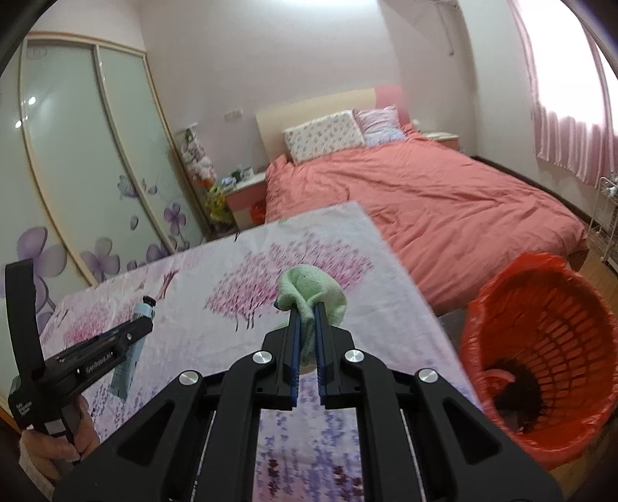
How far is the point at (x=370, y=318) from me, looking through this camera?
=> 0.25m.
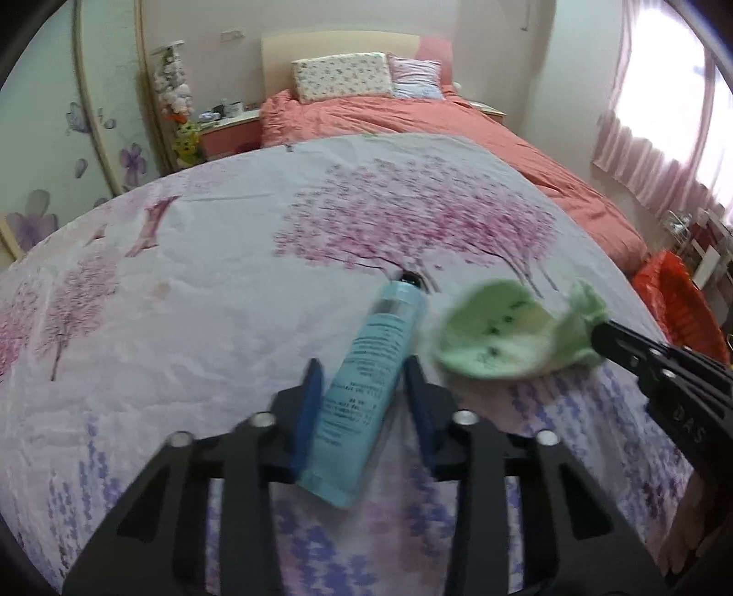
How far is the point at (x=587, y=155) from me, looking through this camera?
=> 1.71m.
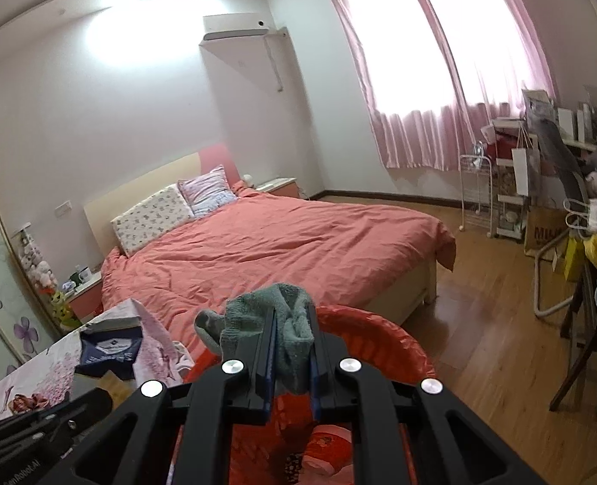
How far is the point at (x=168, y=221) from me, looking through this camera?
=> 1.94m.
